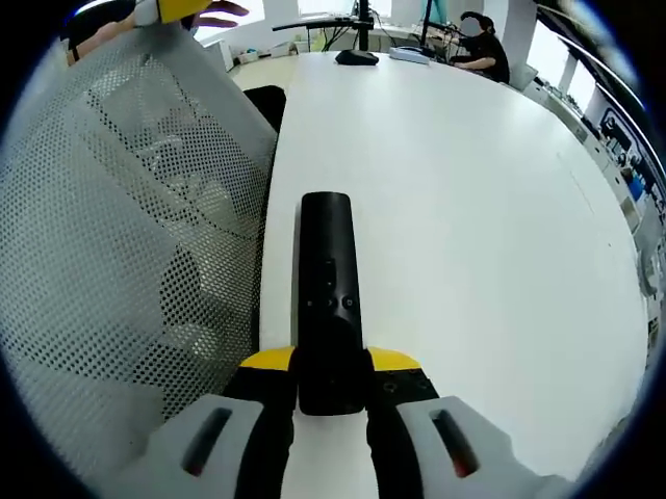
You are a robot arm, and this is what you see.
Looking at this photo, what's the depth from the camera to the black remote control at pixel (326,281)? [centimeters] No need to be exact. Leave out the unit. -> 13
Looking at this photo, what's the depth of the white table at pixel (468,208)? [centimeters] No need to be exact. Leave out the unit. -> 17
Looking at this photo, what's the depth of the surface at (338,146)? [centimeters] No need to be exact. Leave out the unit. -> 22
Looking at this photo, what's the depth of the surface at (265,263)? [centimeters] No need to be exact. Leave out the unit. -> 16
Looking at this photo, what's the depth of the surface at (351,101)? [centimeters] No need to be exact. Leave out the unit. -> 27
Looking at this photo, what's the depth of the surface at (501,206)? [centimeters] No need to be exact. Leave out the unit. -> 18
